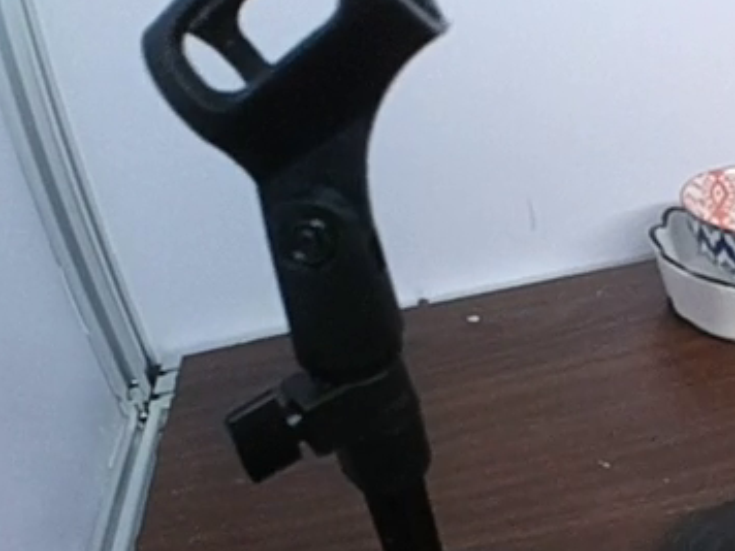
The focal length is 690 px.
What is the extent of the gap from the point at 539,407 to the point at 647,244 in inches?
8.63

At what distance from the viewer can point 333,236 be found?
135 millimetres

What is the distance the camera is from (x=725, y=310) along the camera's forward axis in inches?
13.82

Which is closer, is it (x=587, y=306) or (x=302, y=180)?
(x=302, y=180)

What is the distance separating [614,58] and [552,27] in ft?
0.165

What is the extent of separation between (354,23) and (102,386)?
40.8 centimetres

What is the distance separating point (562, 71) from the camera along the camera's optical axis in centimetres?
44.8

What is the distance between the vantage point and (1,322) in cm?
35.1

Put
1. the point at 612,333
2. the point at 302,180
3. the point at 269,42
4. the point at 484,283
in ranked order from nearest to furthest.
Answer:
1. the point at 302,180
2. the point at 612,333
3. the point at 269,42
4. the point at 484,283

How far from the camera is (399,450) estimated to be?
0.156 m

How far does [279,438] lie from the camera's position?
0.145m

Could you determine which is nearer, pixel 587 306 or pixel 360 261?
pixel 360 261

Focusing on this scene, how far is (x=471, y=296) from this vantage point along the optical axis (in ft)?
1.555

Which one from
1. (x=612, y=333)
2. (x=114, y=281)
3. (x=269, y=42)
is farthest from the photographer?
(x=114, y=281)

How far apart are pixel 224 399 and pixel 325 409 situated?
29.1 cm

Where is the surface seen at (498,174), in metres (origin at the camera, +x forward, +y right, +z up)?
(0.479, 0.091, 0.071)

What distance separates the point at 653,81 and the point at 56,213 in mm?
420

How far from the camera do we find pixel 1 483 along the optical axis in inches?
11.93

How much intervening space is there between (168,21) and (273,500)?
0.873ft

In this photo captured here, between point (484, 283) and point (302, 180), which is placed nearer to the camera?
point (302, 180)

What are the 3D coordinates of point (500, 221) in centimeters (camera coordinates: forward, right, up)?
(49.4, 9.5, 3.9)

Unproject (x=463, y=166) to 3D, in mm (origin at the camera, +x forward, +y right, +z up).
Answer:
(475, 66, 76)

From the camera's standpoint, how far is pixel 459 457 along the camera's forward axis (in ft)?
1.092
